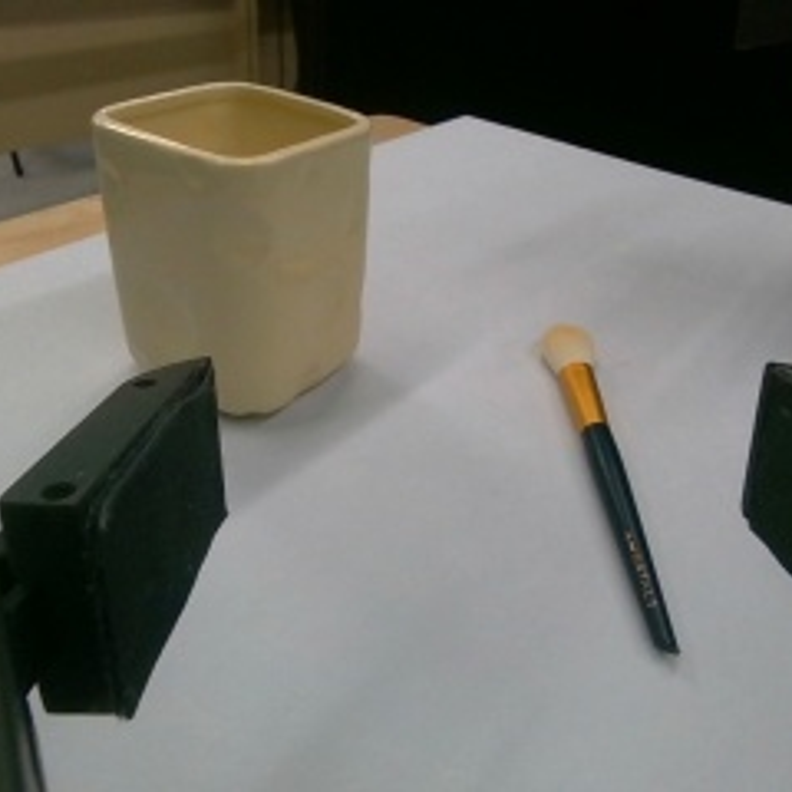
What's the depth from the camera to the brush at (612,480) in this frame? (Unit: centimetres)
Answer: approximately 27.3 centimetres
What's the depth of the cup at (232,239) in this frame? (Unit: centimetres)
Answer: approximately 24.4 centimetres
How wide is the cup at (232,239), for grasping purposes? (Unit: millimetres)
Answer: approximately 98 millimetres
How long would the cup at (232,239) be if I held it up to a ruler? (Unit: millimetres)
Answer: approximately 141 millimetres
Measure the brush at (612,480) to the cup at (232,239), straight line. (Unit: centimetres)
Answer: approximately 16.4 centimetres
